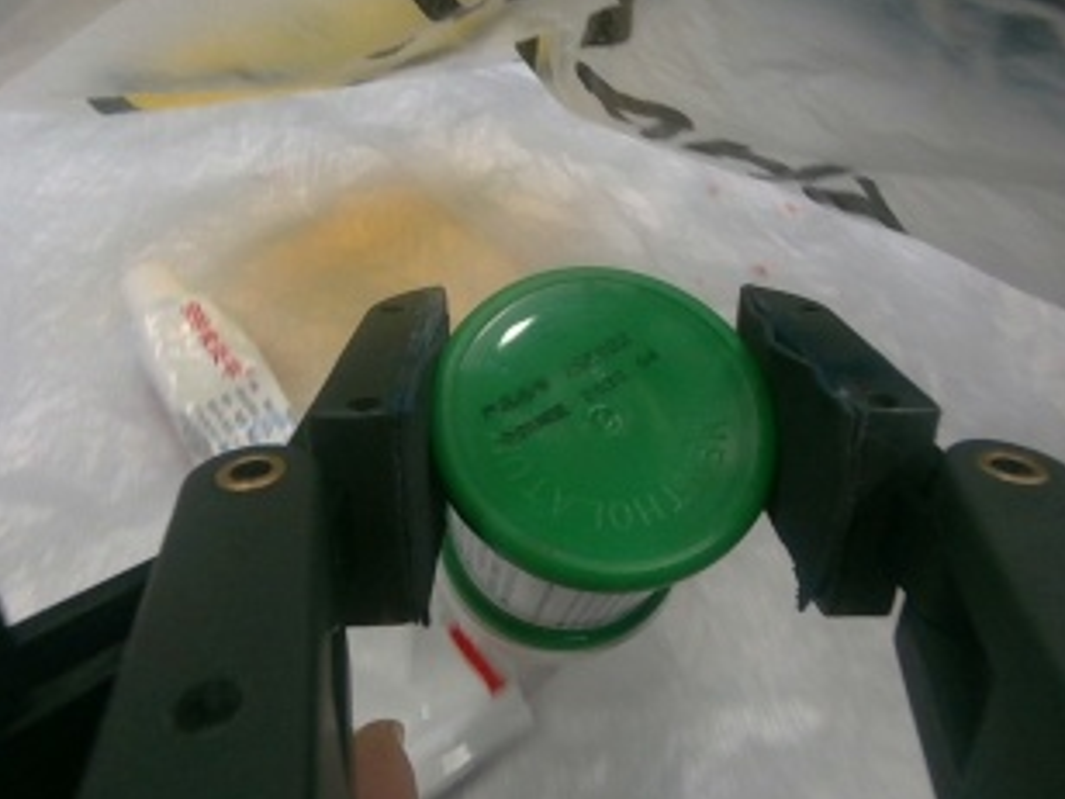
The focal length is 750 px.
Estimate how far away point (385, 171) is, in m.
0.231
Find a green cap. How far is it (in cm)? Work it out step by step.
Location: (599, 434)
Endpoints: (433, 428), (769, 428)
Span in pixels = 769 − 433 = 336 px
True span ≈ 3.7 cm
Depth = focal length × true span / span in pixels = 750 × 3.7 / 336 = 8.3 cm
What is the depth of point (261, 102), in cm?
24.2
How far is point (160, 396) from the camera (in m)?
0.159
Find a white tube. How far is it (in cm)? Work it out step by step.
Location: (216, 382)
Endpoints: (153, 385), (244, 336)
Span in pixels = √((244 − 153)² + (385 − 336)²) = 103 px
True span ≈ 2.1 cm
Depth = focal length × true span / span in pixels = 750 × 2.1 / 103 = 15.3 cm
